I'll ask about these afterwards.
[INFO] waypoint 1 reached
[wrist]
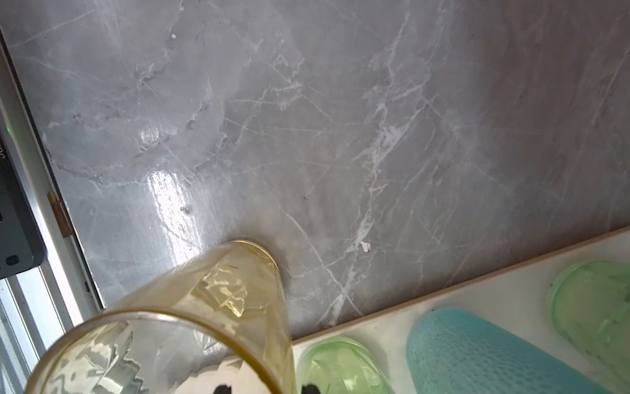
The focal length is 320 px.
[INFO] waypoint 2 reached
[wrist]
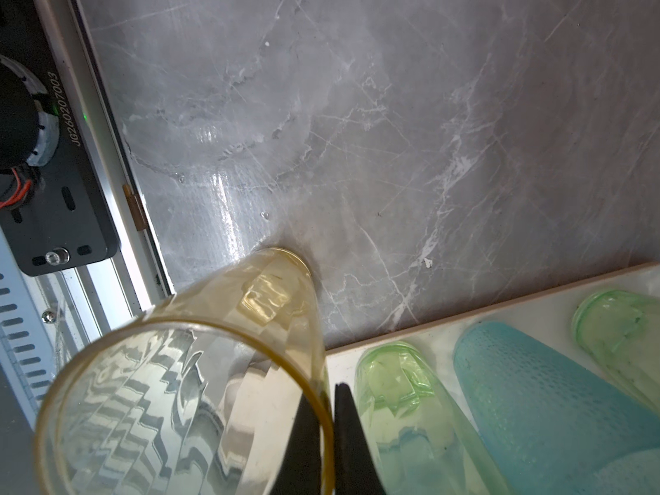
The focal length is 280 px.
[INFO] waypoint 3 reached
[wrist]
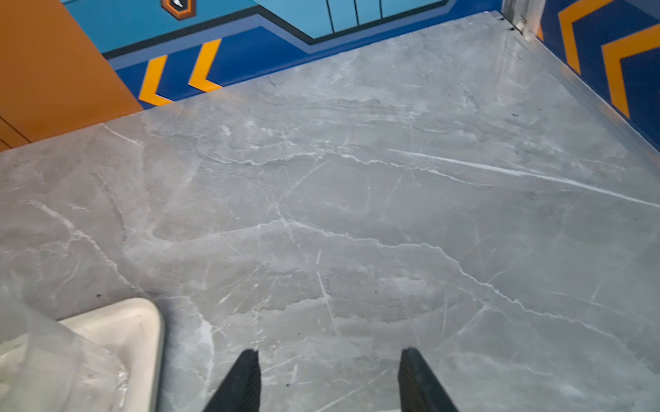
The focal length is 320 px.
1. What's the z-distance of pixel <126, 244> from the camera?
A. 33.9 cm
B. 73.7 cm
A.
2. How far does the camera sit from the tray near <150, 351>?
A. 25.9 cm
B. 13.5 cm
A.
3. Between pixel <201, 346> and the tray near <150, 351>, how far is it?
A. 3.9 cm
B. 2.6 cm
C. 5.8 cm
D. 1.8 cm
A.
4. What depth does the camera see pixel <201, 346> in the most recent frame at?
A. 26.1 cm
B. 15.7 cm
A.
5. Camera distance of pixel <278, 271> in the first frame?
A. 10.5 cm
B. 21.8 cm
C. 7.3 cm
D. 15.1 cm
B.
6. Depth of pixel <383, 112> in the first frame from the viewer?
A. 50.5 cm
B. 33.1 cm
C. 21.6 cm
C.
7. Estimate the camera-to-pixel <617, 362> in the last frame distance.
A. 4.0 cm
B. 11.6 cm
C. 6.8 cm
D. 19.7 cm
D.
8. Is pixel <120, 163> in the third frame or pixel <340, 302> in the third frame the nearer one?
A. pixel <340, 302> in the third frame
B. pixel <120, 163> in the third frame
A.
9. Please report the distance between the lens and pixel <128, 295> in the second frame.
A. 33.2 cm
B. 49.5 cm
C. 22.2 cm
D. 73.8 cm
C.
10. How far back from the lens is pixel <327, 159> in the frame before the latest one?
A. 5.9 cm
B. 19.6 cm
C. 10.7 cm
B.
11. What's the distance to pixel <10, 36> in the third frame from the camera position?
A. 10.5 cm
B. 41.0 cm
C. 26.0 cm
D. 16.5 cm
B.
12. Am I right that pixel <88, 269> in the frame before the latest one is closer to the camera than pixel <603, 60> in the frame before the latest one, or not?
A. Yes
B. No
B.
